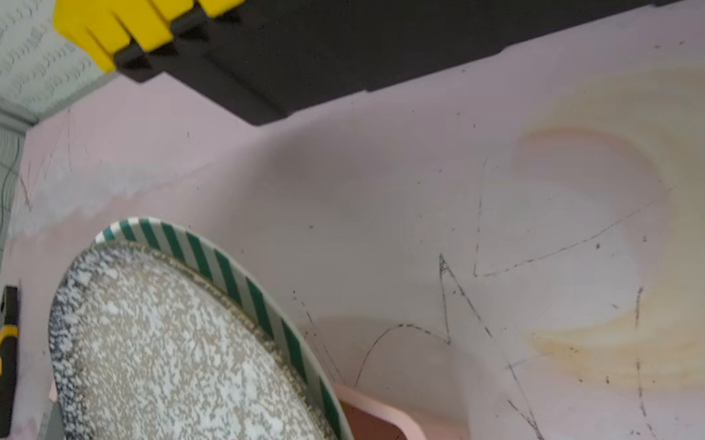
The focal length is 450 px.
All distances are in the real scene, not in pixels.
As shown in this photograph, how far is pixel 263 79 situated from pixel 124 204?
26.2cm

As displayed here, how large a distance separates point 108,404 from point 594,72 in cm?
35.7

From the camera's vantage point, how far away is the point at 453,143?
0.29 meters

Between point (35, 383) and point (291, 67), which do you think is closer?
point (291, 67)

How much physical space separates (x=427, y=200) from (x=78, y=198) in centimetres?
46.8

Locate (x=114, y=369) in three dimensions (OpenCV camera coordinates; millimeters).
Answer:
(-153, 90, 279)

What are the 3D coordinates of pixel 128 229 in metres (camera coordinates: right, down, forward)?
(-0.120, 0.006, 0.240)

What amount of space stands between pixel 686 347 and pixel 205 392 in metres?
0.23

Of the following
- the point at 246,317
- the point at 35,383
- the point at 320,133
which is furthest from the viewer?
the point at 35,383

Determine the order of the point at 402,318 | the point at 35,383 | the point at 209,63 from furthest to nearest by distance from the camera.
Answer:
the point at 35,383 → the point at 209,63 → the point at 402,318

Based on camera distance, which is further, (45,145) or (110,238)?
(45,145)

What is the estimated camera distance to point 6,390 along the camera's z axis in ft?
1.68

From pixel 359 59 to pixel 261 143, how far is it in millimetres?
132

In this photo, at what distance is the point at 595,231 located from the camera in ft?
0.74

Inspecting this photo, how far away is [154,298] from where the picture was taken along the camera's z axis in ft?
0.76

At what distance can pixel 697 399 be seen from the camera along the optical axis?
18.3 centimetres

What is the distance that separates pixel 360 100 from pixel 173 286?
0.19 m

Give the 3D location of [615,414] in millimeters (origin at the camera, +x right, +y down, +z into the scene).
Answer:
(122, 84, 197)

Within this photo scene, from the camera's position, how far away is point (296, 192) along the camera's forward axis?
0.35 m

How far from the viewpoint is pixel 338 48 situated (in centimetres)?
28.4

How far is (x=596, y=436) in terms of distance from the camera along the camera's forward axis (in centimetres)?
19.8

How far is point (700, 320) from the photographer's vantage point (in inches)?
7.51

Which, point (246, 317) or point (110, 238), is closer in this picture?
point (246, 317)
